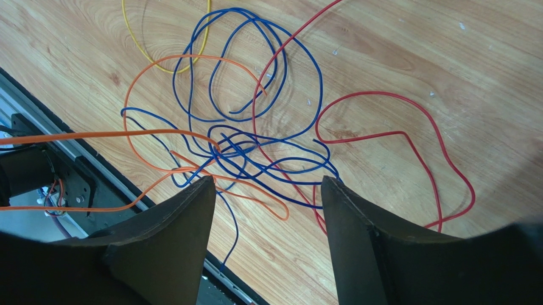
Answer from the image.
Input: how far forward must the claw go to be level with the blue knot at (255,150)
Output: The forward offset of the blue knot at (255,150) from the gripper's fingertips along the gripper's axis is 7.6 centimeters.
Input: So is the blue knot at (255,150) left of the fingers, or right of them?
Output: Relative to the gripper, the blue knot at (255,150) is on the left.
